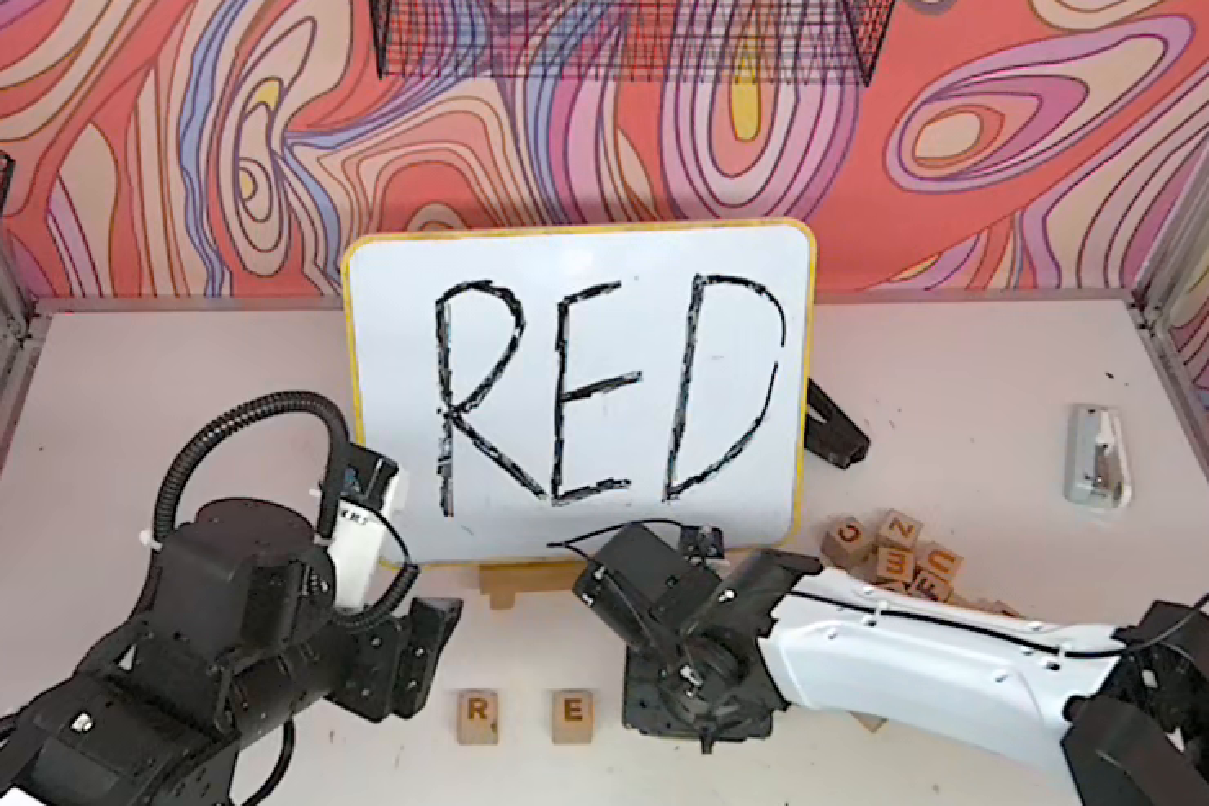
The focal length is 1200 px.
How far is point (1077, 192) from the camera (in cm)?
117.5
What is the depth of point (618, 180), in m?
1.165
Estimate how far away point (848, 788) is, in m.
0.911
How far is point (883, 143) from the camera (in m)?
1.134
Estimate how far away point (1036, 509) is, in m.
1.062
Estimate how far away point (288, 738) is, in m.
0.673
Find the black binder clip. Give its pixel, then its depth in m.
(834, 432), 1.096 m
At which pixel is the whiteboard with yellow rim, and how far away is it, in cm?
(521, 393), 91.2 cm
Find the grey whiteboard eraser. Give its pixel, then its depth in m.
(1098, 443), 1.086 m
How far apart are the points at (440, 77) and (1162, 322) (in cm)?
79.6
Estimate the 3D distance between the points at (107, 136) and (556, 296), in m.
0.504
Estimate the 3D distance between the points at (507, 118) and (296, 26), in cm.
20.4
